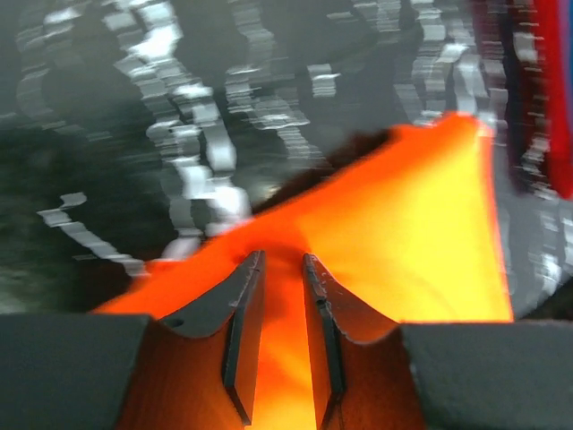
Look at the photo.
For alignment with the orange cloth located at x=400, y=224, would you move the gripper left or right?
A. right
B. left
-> A
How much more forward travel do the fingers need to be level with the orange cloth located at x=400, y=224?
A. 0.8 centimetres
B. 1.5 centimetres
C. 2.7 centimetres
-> C
